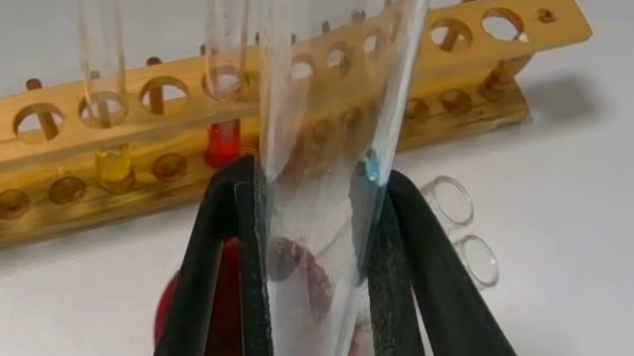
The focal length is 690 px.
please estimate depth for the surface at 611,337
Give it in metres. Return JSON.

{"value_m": 0.391}

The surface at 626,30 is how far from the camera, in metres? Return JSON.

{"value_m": 0.504}

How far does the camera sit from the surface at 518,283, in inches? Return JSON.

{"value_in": 15.7}

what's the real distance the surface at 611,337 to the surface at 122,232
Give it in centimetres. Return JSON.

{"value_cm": 27.9}

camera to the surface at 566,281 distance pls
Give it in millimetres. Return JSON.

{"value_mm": 404}

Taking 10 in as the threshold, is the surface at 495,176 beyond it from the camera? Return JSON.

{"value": true}

